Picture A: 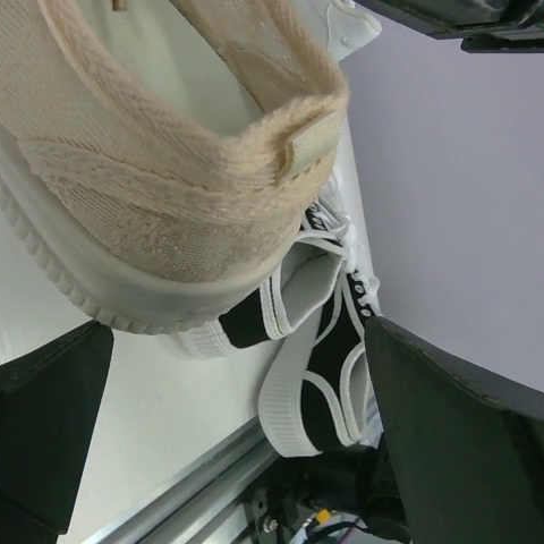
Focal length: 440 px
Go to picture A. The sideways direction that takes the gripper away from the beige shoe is right.
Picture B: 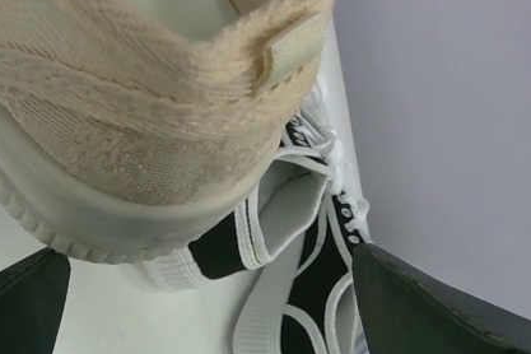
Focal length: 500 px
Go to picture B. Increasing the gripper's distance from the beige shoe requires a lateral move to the right.
